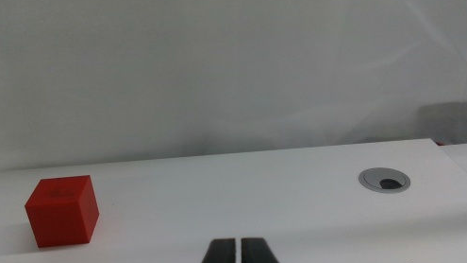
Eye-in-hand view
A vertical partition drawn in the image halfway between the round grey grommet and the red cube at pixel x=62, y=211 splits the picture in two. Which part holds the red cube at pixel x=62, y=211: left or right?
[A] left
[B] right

[A]

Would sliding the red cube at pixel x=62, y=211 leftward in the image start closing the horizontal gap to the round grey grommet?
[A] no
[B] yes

[A]

